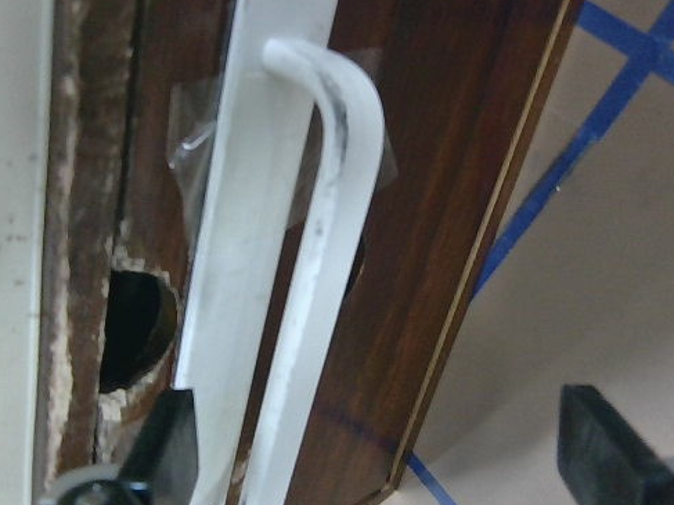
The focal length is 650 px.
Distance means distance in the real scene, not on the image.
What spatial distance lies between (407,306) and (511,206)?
0.220 feet

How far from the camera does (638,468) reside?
4.29 inches

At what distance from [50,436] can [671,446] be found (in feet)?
0.76

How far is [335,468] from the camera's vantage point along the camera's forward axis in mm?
298

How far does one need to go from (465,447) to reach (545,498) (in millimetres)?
45

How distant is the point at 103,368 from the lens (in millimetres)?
170

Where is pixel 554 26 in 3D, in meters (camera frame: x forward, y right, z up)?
(0.247, 0.083, 0.087)

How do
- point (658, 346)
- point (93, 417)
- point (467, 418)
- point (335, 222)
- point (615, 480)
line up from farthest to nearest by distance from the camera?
point (467, 418), point (658, 346), point (93, 417), point (335, 222), point (615, 480)

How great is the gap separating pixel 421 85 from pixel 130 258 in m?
0.11

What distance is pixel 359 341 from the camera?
0.839ft

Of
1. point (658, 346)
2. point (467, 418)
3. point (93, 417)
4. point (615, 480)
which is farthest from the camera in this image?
point (467, 418)

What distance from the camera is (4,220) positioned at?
0.13m

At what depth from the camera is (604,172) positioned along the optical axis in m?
0.26

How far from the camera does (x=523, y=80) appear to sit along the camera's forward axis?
0.25 meters

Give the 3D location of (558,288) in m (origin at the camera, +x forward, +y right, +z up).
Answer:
(0.283, 0.096, -0.016)

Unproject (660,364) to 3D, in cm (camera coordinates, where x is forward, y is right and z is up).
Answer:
(26.0, 12.9, -4.5)

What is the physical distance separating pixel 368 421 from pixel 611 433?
188 mm

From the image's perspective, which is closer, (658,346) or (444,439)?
(658,346)

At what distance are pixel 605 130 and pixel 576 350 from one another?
95mm

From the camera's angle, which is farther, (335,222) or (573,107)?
(573,107)

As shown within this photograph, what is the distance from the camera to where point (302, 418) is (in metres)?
0.18

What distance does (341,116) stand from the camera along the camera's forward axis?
5.28 inches

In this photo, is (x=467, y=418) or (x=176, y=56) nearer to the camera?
(x=176, y=56)
